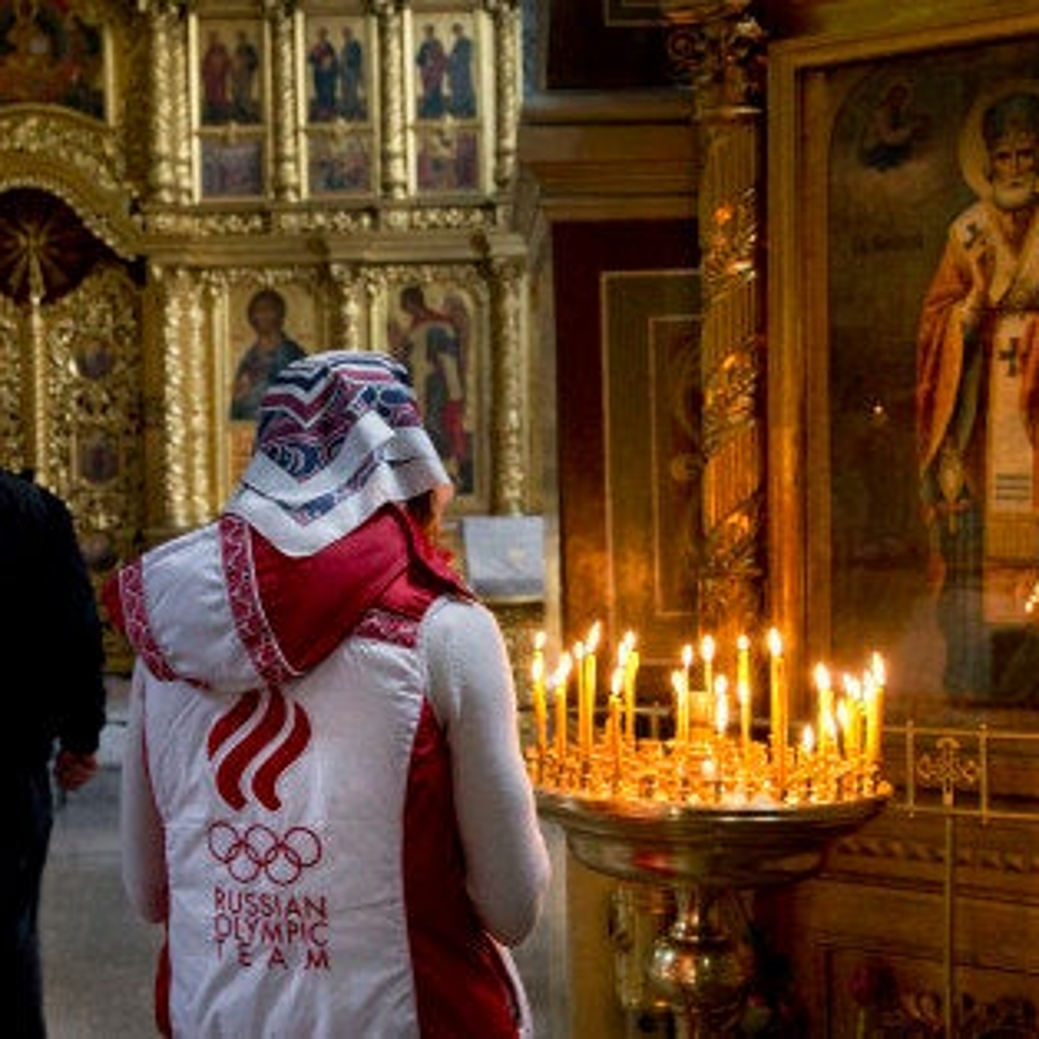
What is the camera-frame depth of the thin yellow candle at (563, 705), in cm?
324.7
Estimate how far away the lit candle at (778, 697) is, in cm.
318.9
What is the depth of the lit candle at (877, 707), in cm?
313.3
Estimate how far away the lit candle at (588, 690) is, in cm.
320.5
